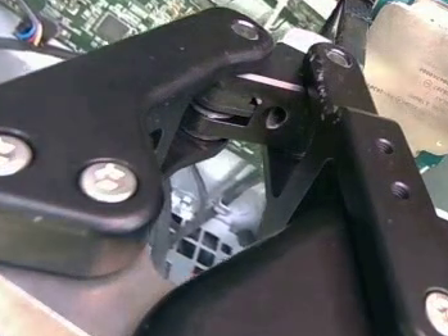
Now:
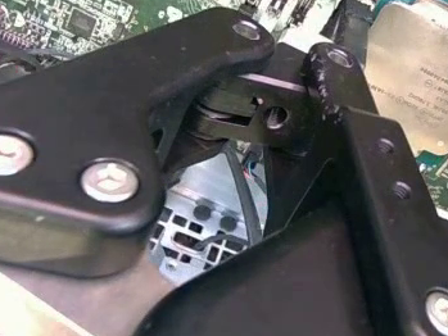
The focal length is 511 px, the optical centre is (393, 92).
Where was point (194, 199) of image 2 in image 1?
hidden
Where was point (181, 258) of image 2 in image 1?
hidden
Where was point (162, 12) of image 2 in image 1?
out of view
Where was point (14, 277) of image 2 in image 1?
on the gripper
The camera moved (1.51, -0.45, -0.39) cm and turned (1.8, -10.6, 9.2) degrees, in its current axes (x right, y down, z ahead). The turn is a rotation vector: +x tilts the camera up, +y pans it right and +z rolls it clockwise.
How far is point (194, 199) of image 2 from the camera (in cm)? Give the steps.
Match in image 1: hidden, so can't triangulate
Estimated depth ~ 30.2 cm
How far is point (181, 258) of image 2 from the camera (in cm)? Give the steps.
Match in image 1: hidden, so can't triangulate
Estimated depth ~ 28.5 cm
